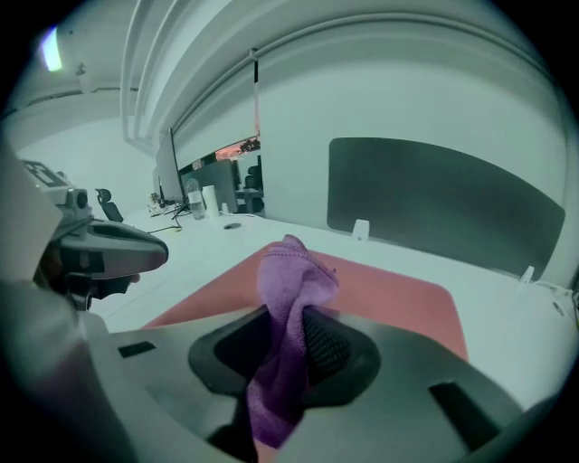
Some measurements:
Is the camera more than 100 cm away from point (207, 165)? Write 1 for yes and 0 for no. 0
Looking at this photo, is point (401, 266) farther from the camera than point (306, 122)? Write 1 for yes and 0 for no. 0
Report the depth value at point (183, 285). 20.8 cm
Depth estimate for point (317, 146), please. 54.3 cm
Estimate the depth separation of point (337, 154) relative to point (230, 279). 6.0 cm
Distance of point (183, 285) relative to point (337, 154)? 42.9 cm
